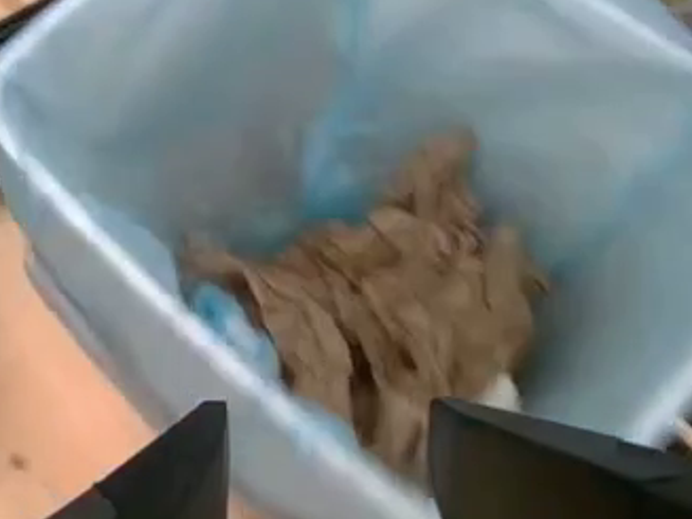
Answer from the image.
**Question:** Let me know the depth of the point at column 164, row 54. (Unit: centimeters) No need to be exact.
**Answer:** around 26 centimeters

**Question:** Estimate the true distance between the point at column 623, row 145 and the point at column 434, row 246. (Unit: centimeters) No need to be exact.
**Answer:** around 9 centimeters

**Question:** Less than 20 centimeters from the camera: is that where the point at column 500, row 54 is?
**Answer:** nope

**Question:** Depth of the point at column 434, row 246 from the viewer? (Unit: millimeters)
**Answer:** around 320 millimeters

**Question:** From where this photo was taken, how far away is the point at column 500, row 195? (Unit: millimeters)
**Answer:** around 308 millimeters

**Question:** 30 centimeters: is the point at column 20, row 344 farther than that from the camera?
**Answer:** yep

